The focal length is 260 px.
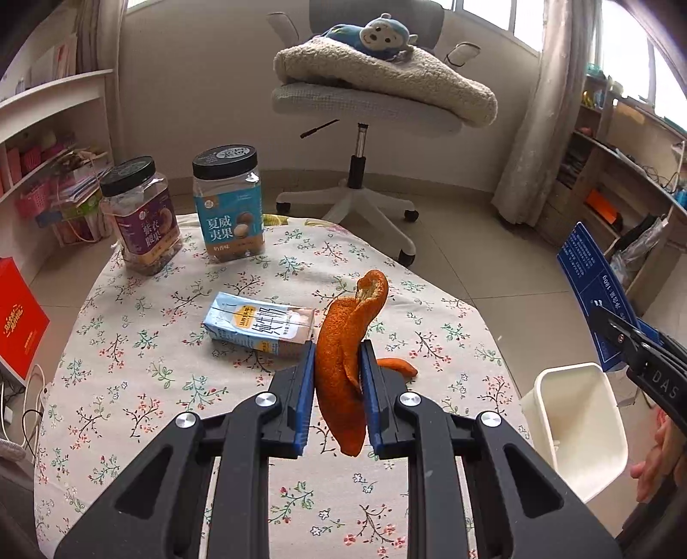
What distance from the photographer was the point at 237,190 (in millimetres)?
313

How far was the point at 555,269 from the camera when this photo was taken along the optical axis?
1.008 metres

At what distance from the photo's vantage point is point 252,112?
0.940m

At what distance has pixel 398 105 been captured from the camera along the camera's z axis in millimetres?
482

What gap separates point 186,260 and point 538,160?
4.791 ft

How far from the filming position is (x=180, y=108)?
0.830 metres

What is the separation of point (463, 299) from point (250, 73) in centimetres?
121.4

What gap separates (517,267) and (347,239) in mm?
903

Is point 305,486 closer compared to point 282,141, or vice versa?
point 305,486

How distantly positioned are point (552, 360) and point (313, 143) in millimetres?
1294

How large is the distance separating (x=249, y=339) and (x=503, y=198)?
4.695ft

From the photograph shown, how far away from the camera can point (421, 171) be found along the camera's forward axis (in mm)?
1250

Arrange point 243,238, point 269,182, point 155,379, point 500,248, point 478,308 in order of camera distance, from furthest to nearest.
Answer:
point 269,182 → point 500,248 → point 478,308 → point 243,238 → point 155,379

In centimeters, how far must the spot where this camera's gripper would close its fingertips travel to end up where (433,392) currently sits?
19.0

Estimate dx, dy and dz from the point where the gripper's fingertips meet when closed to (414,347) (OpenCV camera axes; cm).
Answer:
(9.3, 4.2, 17.7)

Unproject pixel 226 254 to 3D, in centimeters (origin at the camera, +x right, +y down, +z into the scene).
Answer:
(-16.9, -4.6, 37.6)

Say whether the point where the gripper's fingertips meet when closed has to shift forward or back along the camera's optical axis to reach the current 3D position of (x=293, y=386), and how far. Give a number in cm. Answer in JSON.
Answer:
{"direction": "back", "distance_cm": 4.5}

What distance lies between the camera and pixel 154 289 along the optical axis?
32.0 centimetres

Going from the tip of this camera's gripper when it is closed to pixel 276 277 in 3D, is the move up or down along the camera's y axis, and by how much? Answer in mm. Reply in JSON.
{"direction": "up", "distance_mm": 44}

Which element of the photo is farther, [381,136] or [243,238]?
[381,136]

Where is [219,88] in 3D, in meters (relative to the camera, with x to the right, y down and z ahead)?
(-0.511, -0.846, 0.822)

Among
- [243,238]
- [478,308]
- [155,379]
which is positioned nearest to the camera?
[155,379]

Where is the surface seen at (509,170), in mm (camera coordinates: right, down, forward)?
(907, -601, 1089)

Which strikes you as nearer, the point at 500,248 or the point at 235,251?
the point at 235,251

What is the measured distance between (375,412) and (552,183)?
5.348 ft

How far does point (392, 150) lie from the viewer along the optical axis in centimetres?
116.4

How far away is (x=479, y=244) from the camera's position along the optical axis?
103.3cm
